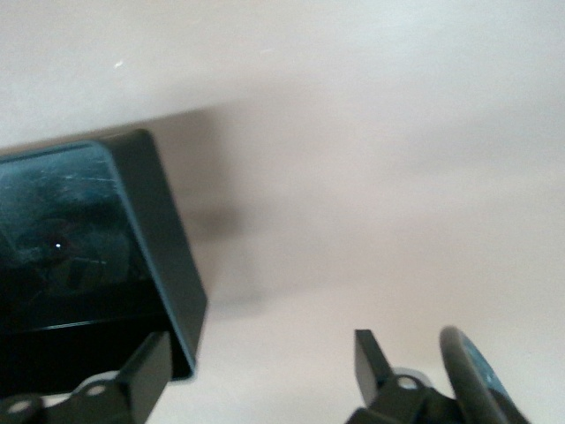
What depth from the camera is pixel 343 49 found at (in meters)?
0.30

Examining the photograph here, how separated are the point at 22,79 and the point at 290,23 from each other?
9.89 inches

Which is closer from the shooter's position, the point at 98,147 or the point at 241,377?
the point at 98,147

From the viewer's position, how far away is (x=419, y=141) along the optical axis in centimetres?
32.8

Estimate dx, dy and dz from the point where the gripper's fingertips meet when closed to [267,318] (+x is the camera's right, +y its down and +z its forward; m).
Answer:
(-0.010, 0.070, 0.258)

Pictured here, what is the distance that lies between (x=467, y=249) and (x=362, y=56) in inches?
9.20

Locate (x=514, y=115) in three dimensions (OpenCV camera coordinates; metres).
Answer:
(0.214, -0.091, 0.315)

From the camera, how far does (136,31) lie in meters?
0.30

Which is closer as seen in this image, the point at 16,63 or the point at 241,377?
the point at 16,63

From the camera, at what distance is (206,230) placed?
0.37 meters

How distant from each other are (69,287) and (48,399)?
11.0 cm

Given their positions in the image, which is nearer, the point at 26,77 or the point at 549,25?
the point at 549,25

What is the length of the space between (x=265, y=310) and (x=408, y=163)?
23.6 cm

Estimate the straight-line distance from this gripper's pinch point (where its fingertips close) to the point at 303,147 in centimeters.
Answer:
21.3

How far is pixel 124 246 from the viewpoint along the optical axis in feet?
1.15

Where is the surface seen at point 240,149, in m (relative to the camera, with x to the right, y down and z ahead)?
(-0.044, -0.063, 0.337)

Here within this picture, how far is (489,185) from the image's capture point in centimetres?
34.3

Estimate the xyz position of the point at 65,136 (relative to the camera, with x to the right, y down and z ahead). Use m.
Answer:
(-0.215, -0.076, 0.333)

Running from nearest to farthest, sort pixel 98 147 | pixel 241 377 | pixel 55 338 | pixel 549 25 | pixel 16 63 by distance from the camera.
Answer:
pixel 98 147 < pixel 549 25 < pixel 16 63 < pixel 55 338 < pixel 241 377

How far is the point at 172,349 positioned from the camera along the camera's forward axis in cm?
30.9

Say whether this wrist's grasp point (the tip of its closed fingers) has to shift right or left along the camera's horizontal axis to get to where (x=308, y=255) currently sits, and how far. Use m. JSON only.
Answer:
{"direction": "right", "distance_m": 0.037}

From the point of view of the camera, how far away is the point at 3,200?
0.34 m

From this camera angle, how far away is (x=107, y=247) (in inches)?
13.83

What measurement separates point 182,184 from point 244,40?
151mm

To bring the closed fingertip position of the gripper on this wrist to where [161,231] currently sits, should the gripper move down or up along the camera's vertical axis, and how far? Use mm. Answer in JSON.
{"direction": "up", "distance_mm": 44}

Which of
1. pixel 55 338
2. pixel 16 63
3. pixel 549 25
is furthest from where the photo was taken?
pixel 55 338

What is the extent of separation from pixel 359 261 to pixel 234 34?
0.857 feet
